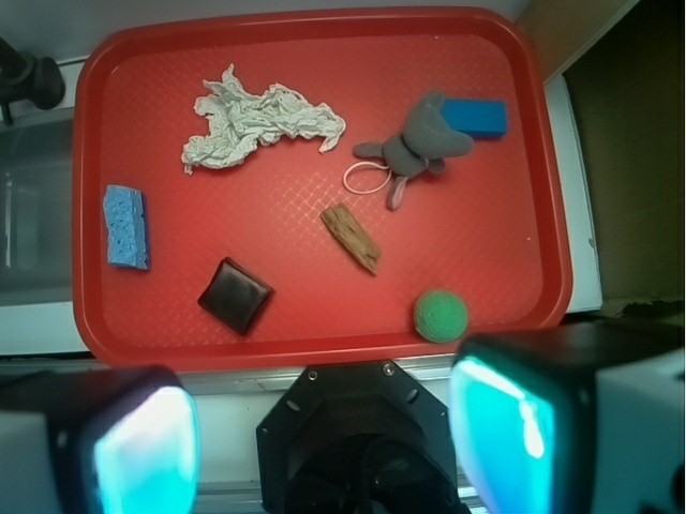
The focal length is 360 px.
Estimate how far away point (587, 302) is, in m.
0.288
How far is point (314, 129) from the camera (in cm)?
28.7
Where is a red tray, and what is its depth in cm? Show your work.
Position in the image: (311, 342)
Endpoints: (73, 204), (556, 170)
Size in the image = sqrt((556 - 73)^2 + (204 - 170)^2) = 484 px
Physical size ≈ 39.9 cm
Distance from the camera = focal length * physical size / size in the image = 360 * 39.9 / 484 = 29.7 cm
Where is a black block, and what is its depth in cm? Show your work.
Position in the image: (236, 296)
Endpoints: (211, 280), (258, 314)
Size in the image = sqrt((258 - 211)^2 + (314 - 280)^2) = 58 px
Physical size ≈ 4.4 cm
Distance from the camera = focal length * physical size / size in the image = 360 * 4.4 / 58 = 27.3 cm
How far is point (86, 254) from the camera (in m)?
0.277
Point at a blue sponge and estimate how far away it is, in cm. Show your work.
Position in the image: (127, 226)
Endpoints: (122, 186), (129, 266)
Size in the image = sqrt((129 - 122)^2 + (266 - 186)^2) = 80 px
Physical size ≈ 6.4 cm
Distance from the camera = focal length * physical size / size in the image = 360 * 6.4 / 80 = 28.8 cm
